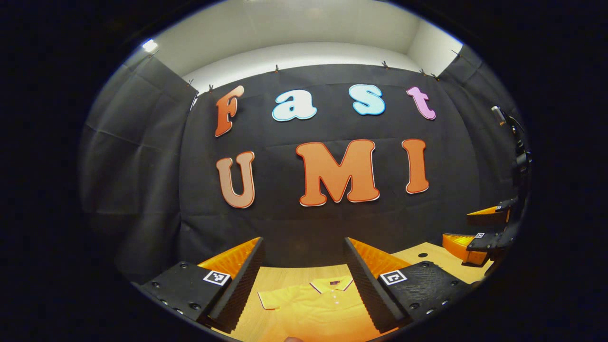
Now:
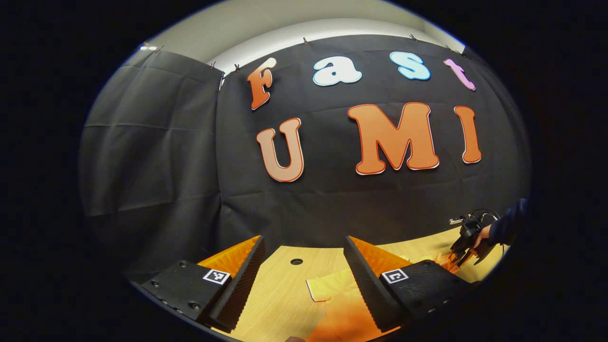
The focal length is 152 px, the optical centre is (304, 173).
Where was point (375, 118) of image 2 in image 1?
[320, 156]
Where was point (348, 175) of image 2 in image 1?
[293, 205]
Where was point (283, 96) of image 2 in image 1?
[244, 127]
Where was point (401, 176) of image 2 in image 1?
[341, 207]
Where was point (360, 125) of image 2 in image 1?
[306, 162]
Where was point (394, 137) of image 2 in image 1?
[336, 174]
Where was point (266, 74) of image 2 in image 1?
[233, 102]
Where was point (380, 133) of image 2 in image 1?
[323, 170]
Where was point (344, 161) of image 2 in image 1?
[290, 193]
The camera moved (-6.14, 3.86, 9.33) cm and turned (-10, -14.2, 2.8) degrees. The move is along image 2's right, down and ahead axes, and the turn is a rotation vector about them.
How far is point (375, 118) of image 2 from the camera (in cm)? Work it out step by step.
Match in image 1: (320, 156)
Lens distortion: too large to triangulate
Estimated depth ~ 54.2 cm
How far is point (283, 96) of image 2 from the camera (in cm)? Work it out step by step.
Match in image 1: (244, 127)
Lens distortion: too large to triangulate
Estimated depth ~ 76.4 cm
